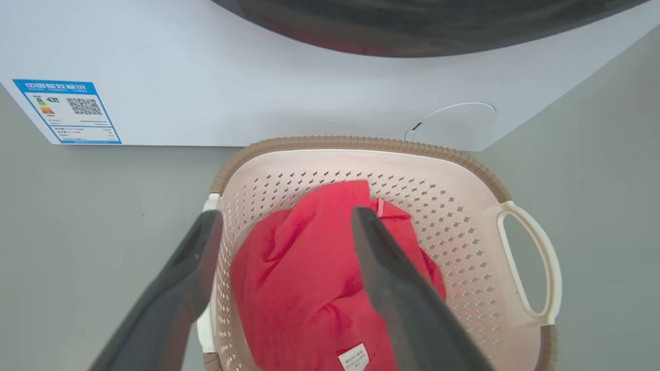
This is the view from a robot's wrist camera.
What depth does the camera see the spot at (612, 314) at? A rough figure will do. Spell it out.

fifty centimetres

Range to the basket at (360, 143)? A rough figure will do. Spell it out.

thirty-two centimetres

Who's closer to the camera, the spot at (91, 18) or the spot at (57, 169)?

the spot at (91, 18)

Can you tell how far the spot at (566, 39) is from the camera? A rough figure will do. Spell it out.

thirty-one centimetres

